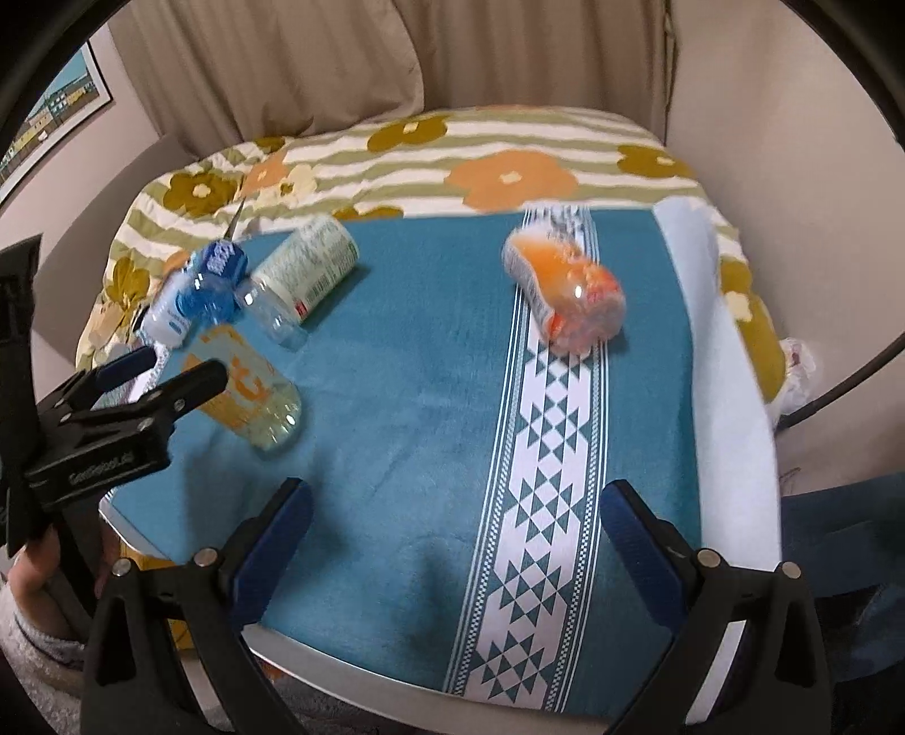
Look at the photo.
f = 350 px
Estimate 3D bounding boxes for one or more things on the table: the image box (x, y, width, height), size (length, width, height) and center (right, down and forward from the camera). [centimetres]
orange plastic bottle: [502, 223, 124, 130]; [8.6, 5.4, 5.8]; [7.2, -5.2, 22.6] cm

